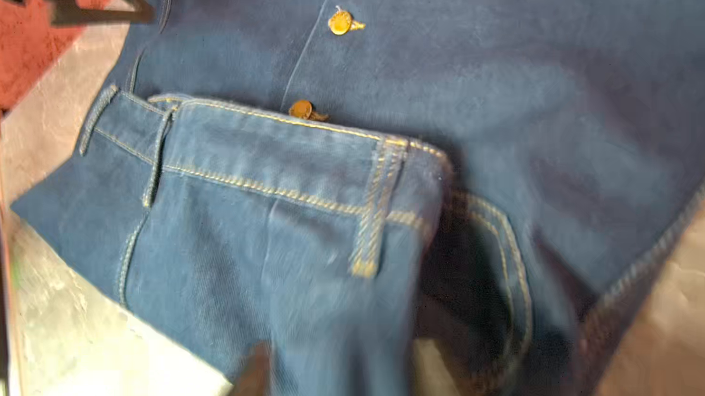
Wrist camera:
If a visual-servo error is the denim seen at [538, 93]'s pixel position minus the waistband seen at [370, 176]'s, does the x part of that error point left or right?
right
A person faces the camera. To push the waistband seen at [370, 176] toward the denim seen at [538, 93], which way should they slide it, their left or right?
left
